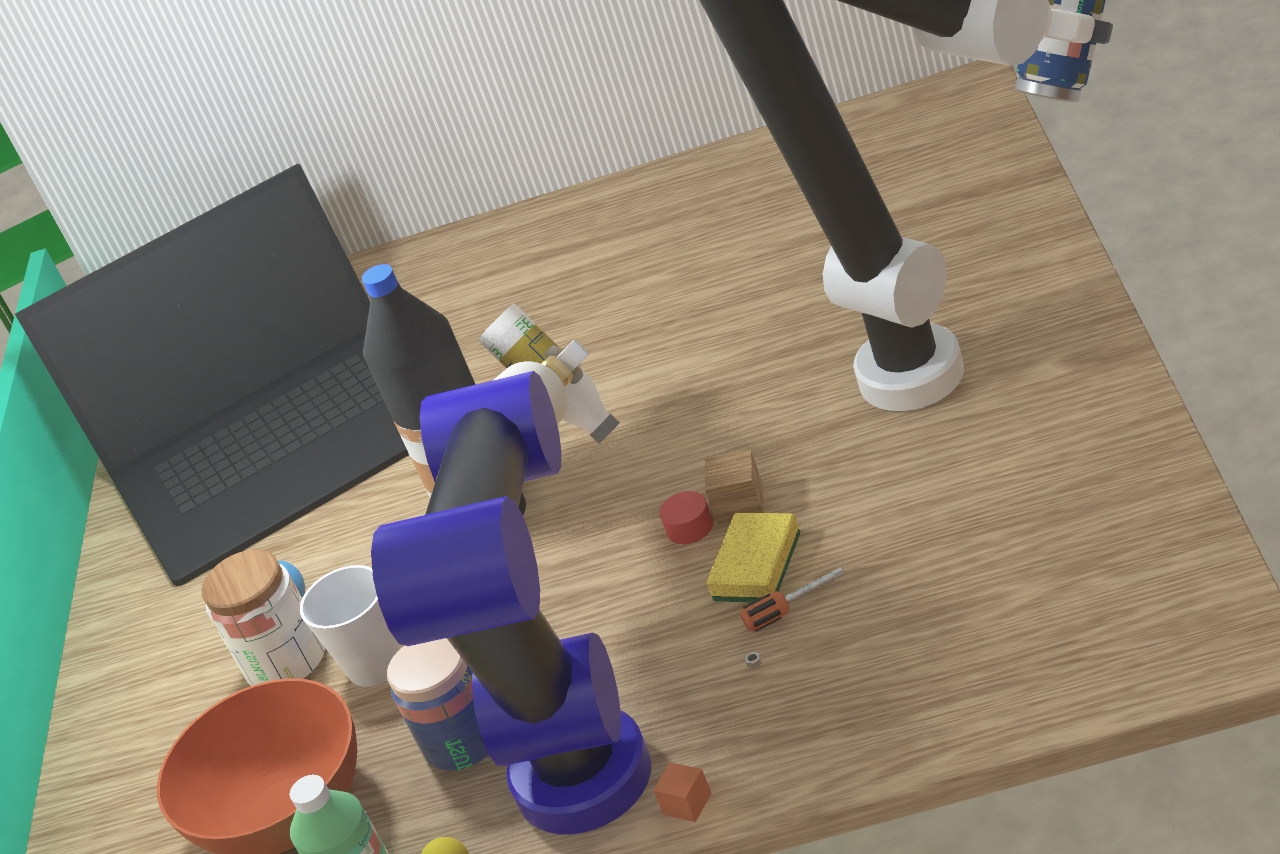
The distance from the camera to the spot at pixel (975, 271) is 7ft.
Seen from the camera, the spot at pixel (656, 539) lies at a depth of 7ft.
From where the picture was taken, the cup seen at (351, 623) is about 6ft away.
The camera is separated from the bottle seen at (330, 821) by 6ft.
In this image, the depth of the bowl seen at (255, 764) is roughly 6ft.
